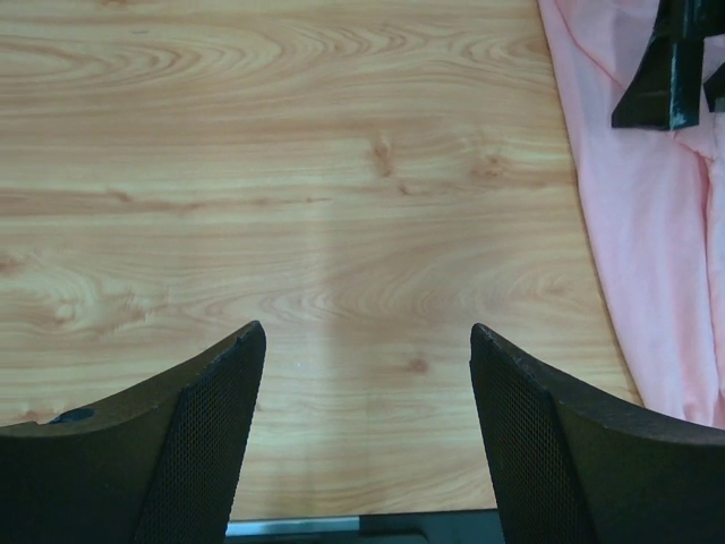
I want the one farther from the camera, the point at (504,470) or the point at (192,260). -> Checking the point at (504,470) against the point at (192,260), the farther from the camera turns out to be the point at (192,260).
Could you work out the distance between the point at (259,230) and the point at (504,470)? -> The segment joining the point at (259,230) and the point at (504,470) has a length of 284 millimetres.
How far from the camera would you say the point at (585,125) is? -> The point at (585,125) lies at roughly 362 millimetres from the camera.
What is the depth value of the point at (190,215)? -> The point at (190,215) appears at a camera distance of 353 millimetres.
What's the z-distance of the point at (259,230) from the camera? -> From where the picture was taken, the point at (259,230) is about 353 millimetres away.
